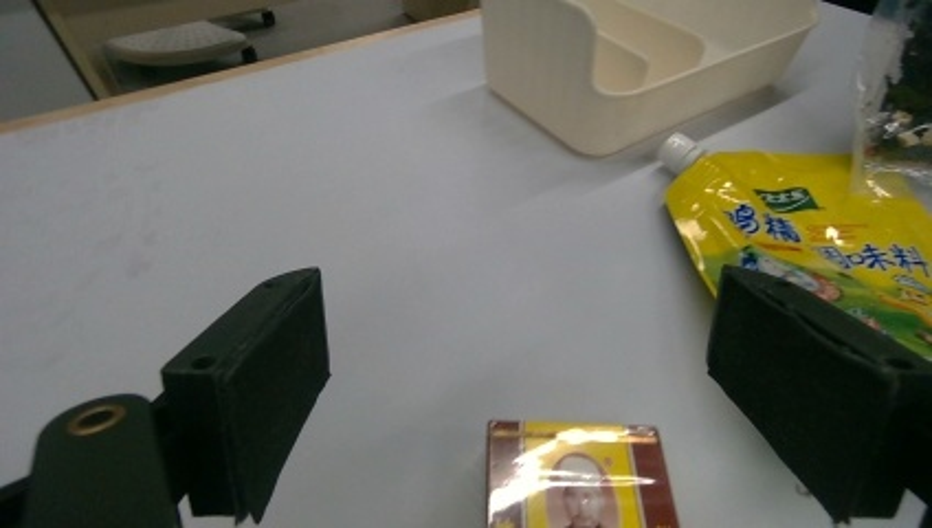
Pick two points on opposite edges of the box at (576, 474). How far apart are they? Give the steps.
Actual span ≈ 5.7 cm
Edges: (489, 474), (667, 474)
Apparent span = 667 - 489 = 178 px
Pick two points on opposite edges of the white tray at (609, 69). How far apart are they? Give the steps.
Actual span ≈ 21.3 cm
Edges: (489, 78), (774, 78)
Apparent span = 774 - 489 = 285 px
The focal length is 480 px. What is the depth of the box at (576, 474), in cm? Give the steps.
Depth = focal length * actual span / apparent span = 480 * 5.7 / 178 = 15.4 cm
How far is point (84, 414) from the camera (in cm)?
6.2
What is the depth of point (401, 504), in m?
0.17
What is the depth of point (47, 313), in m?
0.22
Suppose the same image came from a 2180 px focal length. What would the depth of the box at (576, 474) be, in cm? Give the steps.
Depth = focal length * actual span / apparent span = 2180 * 5.7 / 178 = 69.8 cm
